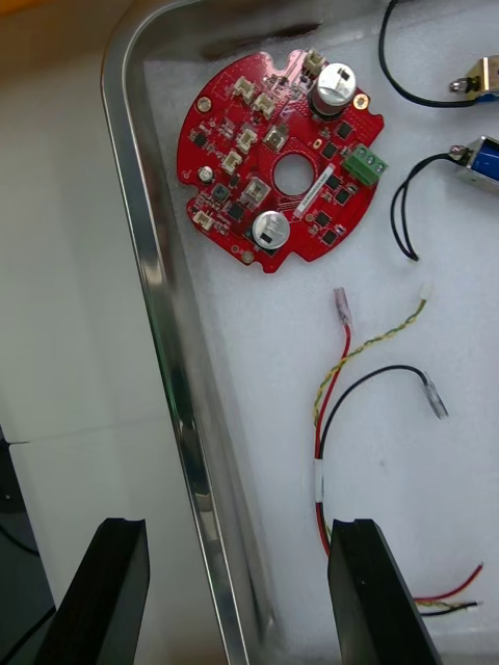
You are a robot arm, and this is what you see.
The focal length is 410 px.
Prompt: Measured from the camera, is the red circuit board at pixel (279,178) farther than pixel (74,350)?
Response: No

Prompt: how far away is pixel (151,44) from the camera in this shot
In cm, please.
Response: It's about 17.4 centimeters away.

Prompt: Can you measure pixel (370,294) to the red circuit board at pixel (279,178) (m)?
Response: Around 0.069 meters.

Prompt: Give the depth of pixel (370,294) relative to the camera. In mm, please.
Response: 194 millimeters, roughly.

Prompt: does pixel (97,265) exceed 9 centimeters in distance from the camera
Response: Yes

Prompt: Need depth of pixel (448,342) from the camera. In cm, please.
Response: Around 19.3 centimeters.

